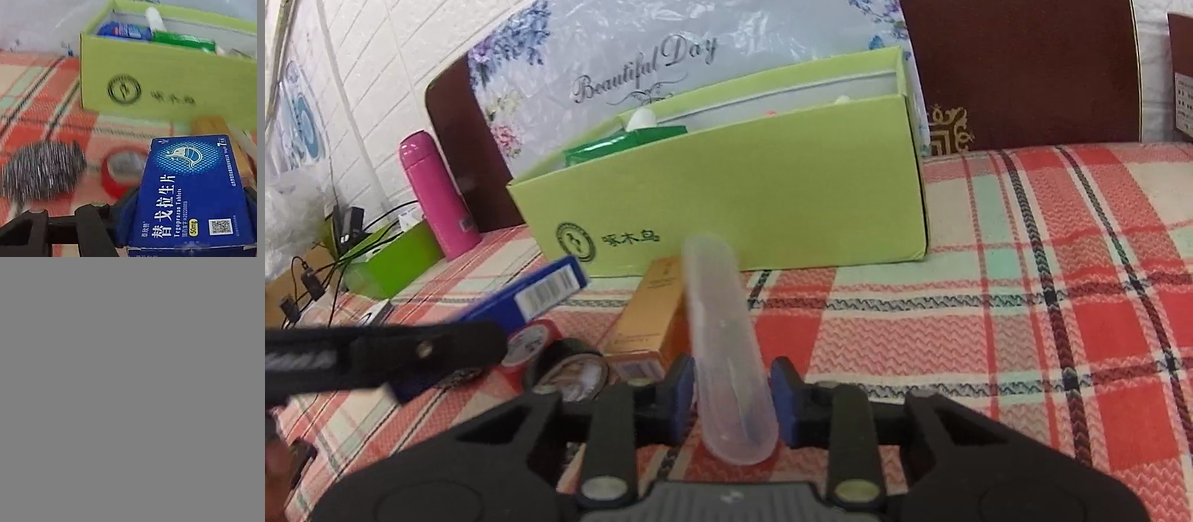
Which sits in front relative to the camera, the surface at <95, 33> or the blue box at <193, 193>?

The blue box at <193, 193>

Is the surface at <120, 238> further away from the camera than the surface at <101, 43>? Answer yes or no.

No

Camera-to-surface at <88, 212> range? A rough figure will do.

11 centimetres

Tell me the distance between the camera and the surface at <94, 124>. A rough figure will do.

30 centimetres

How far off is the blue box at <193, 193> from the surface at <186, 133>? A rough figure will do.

16 centimetres

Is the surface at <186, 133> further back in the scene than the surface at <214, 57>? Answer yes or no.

Yes

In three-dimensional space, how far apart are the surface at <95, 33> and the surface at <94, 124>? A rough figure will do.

10 centimetres

